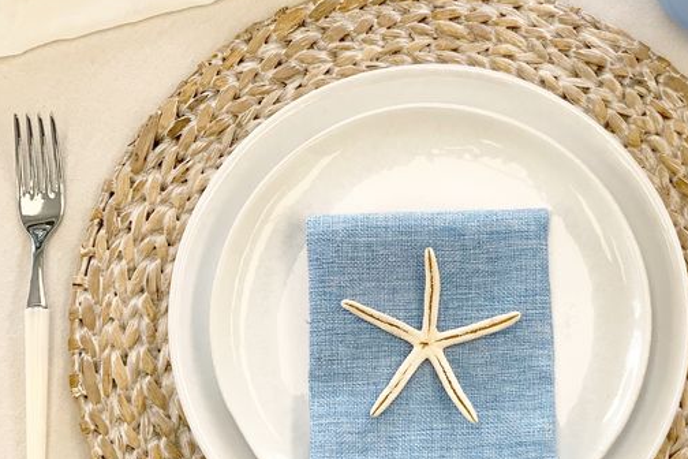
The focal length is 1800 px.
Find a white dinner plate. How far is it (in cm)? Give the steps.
Location: (481, 99)
Edge pixels: (174, 283), (681, 267)
Apparent span = √((681 - 174)² + (283 - 267)²) = 507 px
Physical span ≈ 25.9 cm
Depth = focal length × physical span / apparent span = 1800 × 25.9 / 507 = 92.0 cm
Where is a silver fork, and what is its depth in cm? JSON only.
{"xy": [37, 313], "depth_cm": 94.0}
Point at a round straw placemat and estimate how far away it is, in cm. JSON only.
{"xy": [541, 56], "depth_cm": 95.9}
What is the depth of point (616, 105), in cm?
95.3
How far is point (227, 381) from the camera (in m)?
0.905
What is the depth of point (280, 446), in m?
0.908
